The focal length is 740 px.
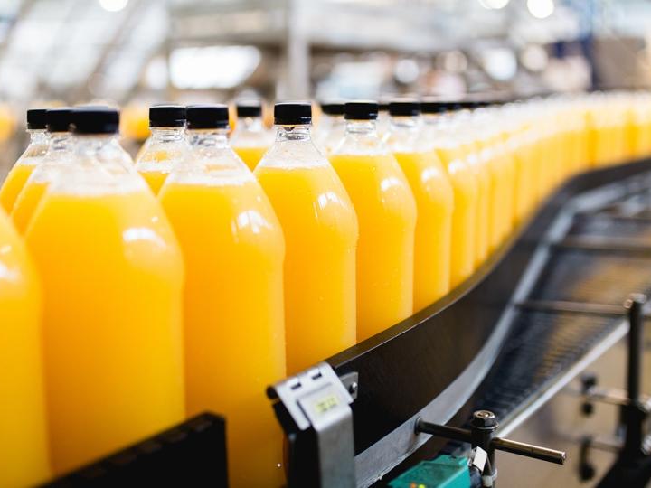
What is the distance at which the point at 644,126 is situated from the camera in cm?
329

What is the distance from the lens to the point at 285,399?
2.12 feet

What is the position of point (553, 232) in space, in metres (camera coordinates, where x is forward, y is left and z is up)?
(2.34, -0.71, 0.04)

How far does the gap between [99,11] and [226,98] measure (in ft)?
22.9

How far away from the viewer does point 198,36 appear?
3.88 meters

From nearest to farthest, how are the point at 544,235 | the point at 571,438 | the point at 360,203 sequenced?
the point at 360,203, the point at 571,438, the point at 544,235

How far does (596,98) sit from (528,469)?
218 centimetres

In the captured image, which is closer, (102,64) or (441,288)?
(441,288)

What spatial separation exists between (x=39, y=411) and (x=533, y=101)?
194cm

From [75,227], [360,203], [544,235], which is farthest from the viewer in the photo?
[544,235]

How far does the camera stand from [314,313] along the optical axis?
0.83 m

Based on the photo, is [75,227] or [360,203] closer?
[75,227]

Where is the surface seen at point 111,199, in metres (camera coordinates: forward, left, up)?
(0.61, 0.18, 0.04)

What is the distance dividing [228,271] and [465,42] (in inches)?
186

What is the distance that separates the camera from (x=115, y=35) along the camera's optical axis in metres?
3.80

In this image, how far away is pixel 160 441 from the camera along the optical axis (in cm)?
57

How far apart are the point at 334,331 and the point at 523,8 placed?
507 centimetres

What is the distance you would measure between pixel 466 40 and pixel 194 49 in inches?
75.2

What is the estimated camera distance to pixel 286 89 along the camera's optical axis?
363 cm

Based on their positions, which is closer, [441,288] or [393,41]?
[441,288]

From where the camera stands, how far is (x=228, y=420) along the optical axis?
72 cm

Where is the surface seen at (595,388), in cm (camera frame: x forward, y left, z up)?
(160, -58, -31)

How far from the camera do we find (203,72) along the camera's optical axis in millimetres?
9826
